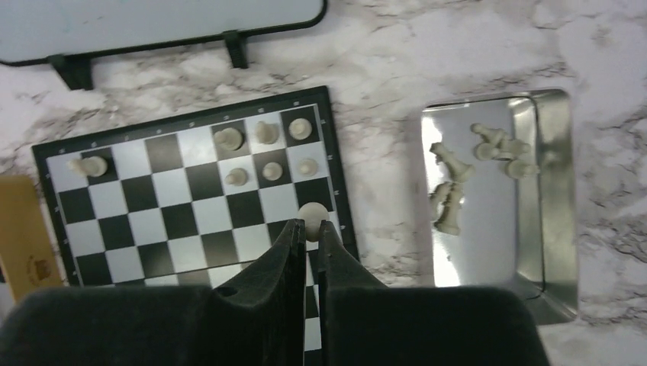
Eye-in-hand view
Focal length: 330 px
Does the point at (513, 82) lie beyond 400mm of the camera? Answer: No.
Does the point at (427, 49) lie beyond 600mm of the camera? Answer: No.
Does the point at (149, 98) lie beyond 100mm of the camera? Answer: Yes.
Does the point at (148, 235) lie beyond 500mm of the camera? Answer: No.
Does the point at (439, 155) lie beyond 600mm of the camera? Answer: No.
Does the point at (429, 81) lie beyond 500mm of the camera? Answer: No.
